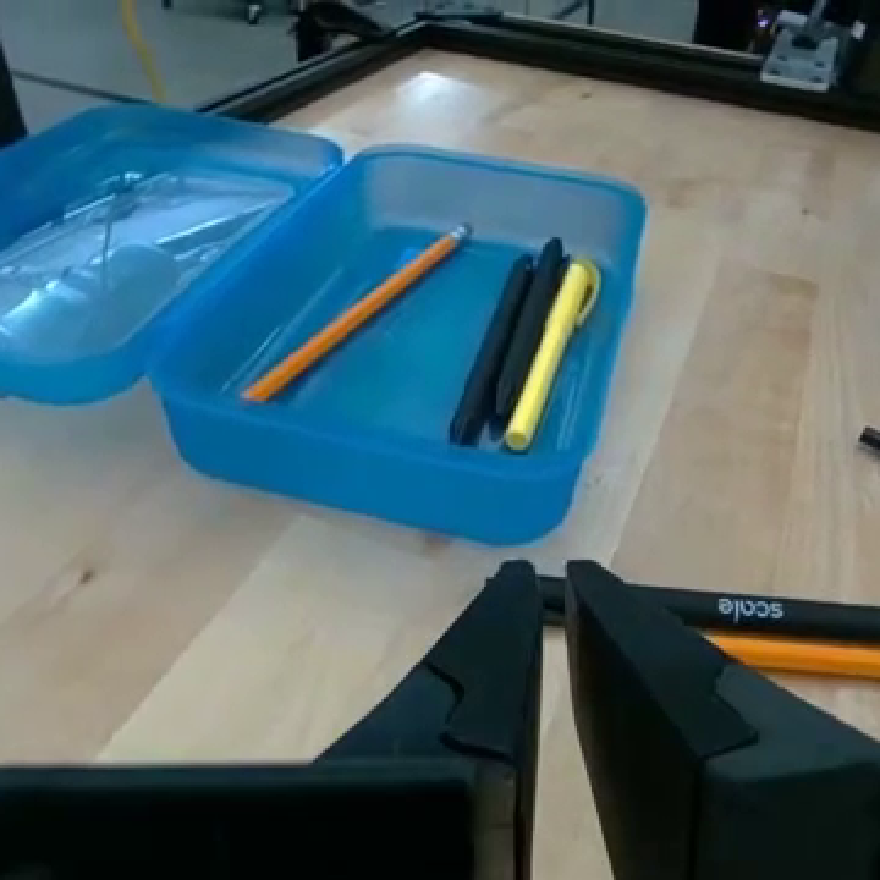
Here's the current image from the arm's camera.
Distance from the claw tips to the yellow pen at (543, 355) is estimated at 18.4 cm.
